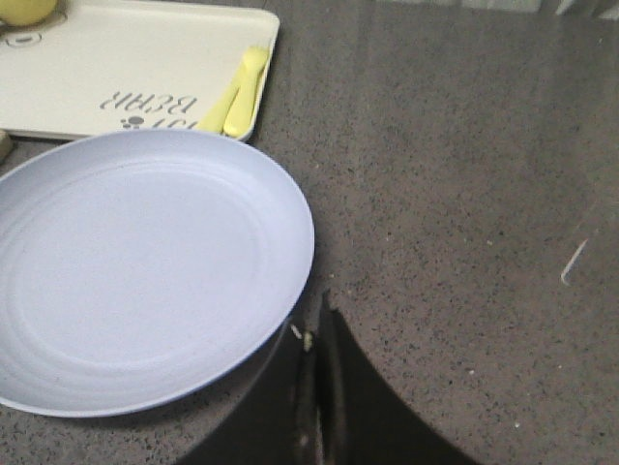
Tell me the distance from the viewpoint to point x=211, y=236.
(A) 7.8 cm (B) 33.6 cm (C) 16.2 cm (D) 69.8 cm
B

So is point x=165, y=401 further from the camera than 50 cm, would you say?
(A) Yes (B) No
B

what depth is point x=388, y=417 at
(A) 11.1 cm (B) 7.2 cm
B

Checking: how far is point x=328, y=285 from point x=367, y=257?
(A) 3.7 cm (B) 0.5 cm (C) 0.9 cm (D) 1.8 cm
A

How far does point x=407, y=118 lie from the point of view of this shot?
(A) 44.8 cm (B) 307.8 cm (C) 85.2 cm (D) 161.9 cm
A

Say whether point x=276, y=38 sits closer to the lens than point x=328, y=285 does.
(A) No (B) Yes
A

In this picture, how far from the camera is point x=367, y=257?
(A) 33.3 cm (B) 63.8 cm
A

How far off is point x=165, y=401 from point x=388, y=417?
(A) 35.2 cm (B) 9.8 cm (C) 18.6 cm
C

